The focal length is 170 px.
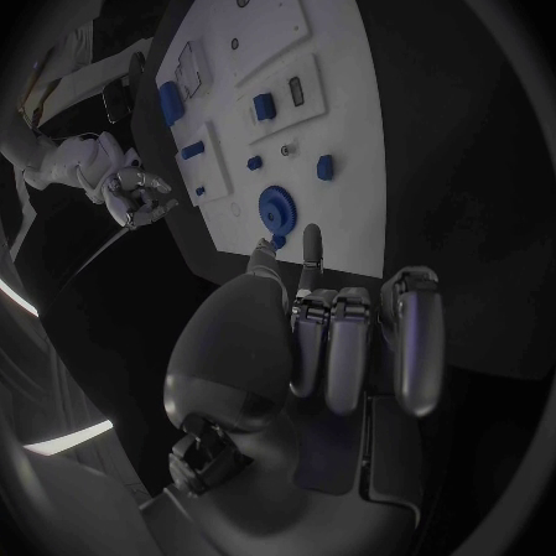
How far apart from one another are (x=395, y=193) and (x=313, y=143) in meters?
0.099

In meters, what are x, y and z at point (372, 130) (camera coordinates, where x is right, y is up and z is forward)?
(0.088, 0.109, 0.117)

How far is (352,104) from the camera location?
114 millimetres

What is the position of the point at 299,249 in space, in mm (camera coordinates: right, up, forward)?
(33, 36, 263)

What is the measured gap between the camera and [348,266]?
0.746ft

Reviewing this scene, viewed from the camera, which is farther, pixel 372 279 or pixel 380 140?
pixel 372 279

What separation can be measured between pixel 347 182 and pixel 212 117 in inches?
9.02

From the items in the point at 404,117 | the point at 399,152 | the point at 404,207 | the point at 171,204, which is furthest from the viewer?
the point at 171,204

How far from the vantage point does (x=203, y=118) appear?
224 millimetres

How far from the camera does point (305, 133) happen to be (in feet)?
0.521

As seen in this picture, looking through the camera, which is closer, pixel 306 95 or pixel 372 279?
pixel 306 95

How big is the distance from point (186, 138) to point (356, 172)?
1.084 feet

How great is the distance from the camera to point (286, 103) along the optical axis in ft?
0.463

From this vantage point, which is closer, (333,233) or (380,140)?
(380,140)

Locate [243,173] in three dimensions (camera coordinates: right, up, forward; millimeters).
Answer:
(-55, 132, 243)

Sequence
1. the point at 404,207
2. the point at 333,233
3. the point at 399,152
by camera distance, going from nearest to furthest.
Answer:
1. the point at 399,152
2. the point at 404,207
3. the point at 333,233

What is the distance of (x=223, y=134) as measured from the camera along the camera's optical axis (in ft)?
0.731

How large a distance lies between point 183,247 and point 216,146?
502mm

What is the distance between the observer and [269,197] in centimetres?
22.2

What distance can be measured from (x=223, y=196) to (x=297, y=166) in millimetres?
150

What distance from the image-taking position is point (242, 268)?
1.375ft

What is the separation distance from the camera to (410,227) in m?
0.149

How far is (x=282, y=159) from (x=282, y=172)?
0.050 feet
